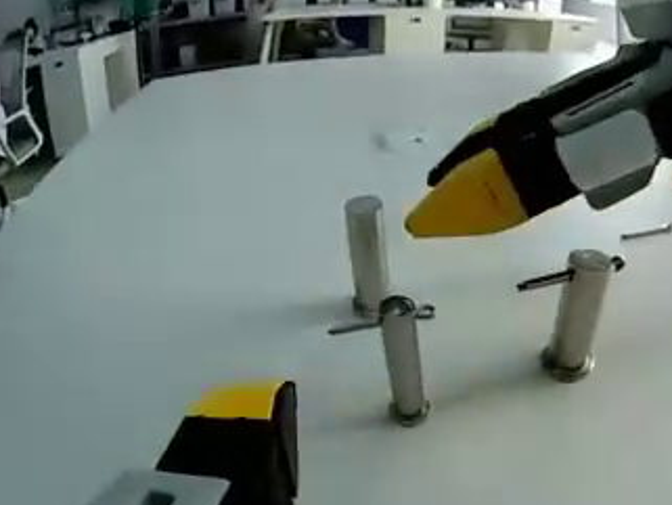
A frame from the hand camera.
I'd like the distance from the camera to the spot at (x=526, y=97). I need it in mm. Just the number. 607
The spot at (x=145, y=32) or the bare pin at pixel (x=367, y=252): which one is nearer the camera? bare pin at pixel (x=367, y=252)
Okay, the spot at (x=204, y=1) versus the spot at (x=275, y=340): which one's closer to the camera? spot at (x=275, y=340)
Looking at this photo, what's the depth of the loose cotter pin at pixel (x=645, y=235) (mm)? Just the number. 269
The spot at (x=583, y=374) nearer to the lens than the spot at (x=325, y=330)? Yes.
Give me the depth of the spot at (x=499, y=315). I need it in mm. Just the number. 231
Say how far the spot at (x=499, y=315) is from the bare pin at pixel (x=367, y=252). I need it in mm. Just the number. 81
